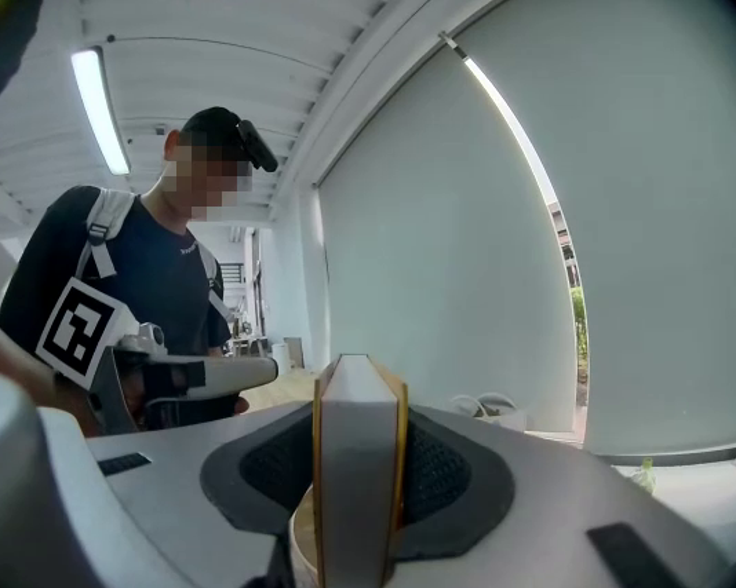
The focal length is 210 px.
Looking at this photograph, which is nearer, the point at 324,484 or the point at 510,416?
the point at 324,484

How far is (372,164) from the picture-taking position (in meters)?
1.34

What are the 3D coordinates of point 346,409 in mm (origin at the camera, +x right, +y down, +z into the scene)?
(-8, 46, 75)

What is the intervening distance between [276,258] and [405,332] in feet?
7.29

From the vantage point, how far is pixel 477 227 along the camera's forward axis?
0.84m

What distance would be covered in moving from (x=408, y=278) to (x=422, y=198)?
44.4cm

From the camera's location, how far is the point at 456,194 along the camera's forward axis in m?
0.90

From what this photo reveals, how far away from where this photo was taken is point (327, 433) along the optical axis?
0.238 feet

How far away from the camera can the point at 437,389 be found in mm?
1029

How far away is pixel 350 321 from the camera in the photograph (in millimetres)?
1653

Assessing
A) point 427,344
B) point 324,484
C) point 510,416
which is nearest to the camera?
point 324,484

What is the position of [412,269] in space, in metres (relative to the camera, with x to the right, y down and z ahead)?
(0.249, -0.139, 1.142)

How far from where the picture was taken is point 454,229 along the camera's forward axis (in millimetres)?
932

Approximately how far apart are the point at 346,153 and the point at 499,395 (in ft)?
6.48

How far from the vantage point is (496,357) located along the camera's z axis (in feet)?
2.61

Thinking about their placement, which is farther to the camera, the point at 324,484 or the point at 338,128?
the point at 338,128

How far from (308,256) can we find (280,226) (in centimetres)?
97.9
